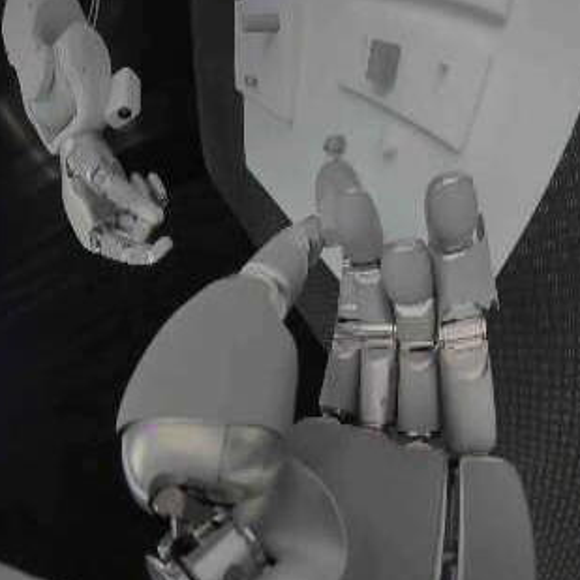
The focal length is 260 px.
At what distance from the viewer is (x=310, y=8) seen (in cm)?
17.1

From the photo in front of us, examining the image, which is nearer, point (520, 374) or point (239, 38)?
point (520, 374)

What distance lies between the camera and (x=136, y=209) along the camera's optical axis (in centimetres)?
21.8

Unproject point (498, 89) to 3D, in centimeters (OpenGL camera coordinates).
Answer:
(10.9, 8.5, -8.8)

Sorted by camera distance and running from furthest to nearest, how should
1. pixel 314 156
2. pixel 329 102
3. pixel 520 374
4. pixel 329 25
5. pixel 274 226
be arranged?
pixel 274 226 > pixel 314 156 > pixel 329 102 > pixel 329 25 > pixel 520 374

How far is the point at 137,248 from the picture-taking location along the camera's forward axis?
250mm

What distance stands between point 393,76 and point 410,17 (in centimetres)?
3.5

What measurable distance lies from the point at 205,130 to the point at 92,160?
1.356ft

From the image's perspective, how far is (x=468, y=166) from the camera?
0.398 feet

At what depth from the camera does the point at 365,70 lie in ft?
0.492

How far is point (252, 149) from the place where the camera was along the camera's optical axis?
366mm

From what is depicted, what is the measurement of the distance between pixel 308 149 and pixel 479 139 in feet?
0.575

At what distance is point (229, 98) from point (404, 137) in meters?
0.351

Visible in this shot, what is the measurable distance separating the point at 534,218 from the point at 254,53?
1.002 ft

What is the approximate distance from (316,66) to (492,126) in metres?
0.160

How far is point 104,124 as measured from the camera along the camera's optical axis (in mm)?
221

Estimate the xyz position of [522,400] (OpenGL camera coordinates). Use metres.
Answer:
(0.169, -0.069, -0.130)

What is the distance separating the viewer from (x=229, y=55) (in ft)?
1.103

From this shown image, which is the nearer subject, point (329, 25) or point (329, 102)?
point (329, 25)

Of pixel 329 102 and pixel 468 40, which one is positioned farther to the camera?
pixel 329 102

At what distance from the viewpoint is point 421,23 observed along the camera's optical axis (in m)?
0.107

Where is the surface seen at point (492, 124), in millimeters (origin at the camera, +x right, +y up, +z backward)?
(110, 72, -99)

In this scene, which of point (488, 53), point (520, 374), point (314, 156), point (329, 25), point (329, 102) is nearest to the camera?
point (488, 53)
